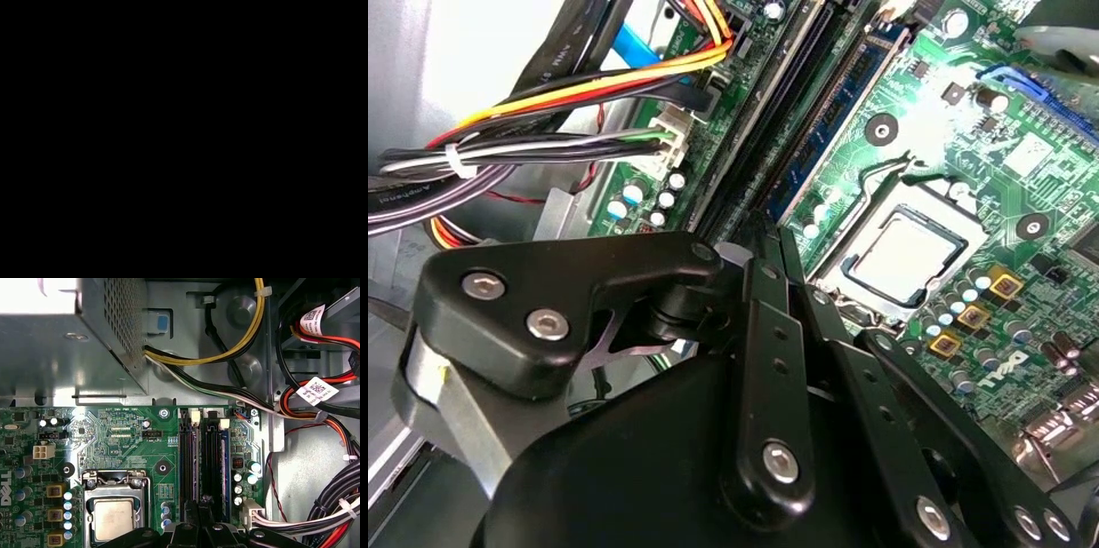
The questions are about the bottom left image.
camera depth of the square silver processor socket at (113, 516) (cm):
18.0
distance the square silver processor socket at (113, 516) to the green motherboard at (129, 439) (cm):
6.0
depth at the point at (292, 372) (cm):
20.2
